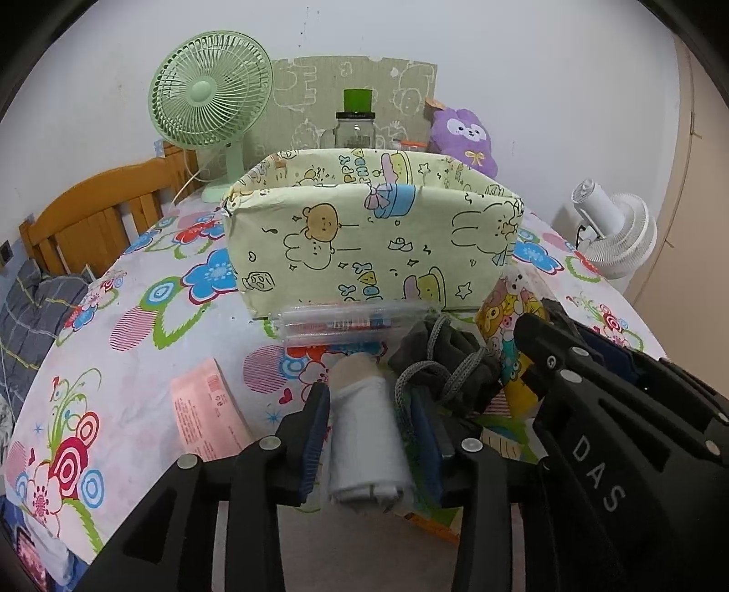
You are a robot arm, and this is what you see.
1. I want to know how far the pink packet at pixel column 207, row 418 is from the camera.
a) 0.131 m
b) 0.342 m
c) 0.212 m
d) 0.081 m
a)
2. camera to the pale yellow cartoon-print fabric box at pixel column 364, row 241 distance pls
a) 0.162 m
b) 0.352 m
a)
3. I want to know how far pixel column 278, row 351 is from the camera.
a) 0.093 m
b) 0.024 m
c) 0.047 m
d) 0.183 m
d)
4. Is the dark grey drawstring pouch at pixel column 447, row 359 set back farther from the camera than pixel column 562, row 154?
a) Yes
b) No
b)
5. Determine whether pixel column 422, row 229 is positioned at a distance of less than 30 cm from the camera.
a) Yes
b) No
a)
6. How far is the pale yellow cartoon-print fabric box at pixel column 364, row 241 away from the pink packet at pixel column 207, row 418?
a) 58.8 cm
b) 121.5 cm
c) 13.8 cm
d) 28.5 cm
c)
